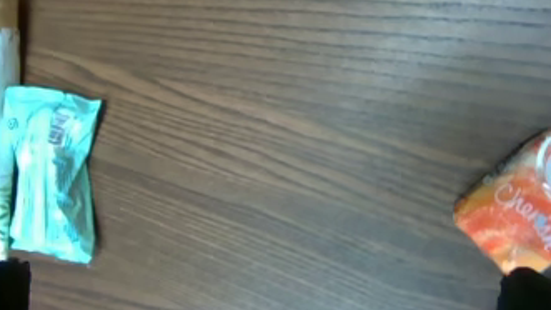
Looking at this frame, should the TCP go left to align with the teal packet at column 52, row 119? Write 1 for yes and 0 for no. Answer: 1
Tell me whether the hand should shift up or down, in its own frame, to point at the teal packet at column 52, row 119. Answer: Down
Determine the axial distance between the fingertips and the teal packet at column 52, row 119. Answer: About 28.0 cm
